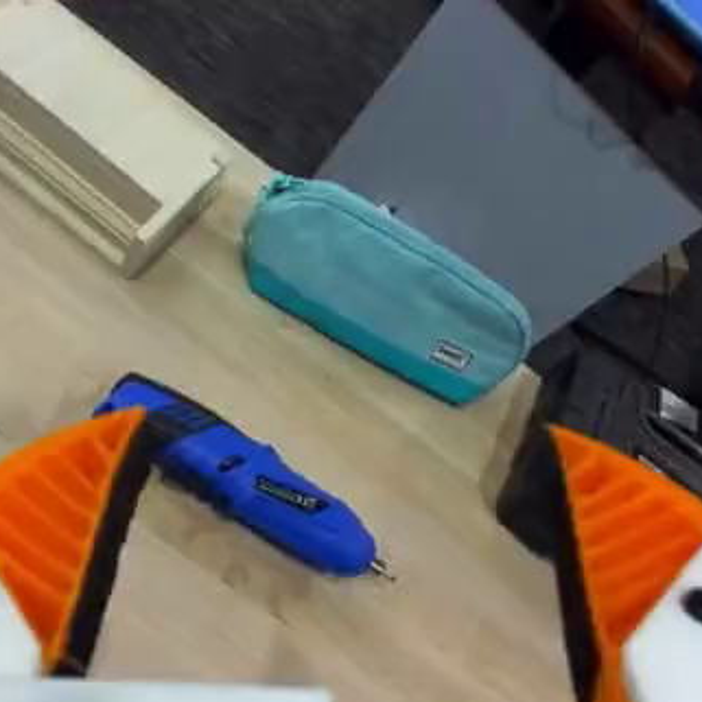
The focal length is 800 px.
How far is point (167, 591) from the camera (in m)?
0.499
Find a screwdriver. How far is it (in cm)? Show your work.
Location: (241, 493)
Opposite edges: (106, 394), (381, 563)
Size in pixels = sqrt((381 - 106)^2 + (563 - 394)^2) = 323 px
Actual size: about 21.0 cm
Distance from the camera = focal length * actual size / size in pixels = 800 * 21.0 / 323 = 52.0 cm
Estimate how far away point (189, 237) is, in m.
0.612
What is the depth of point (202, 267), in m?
0.607
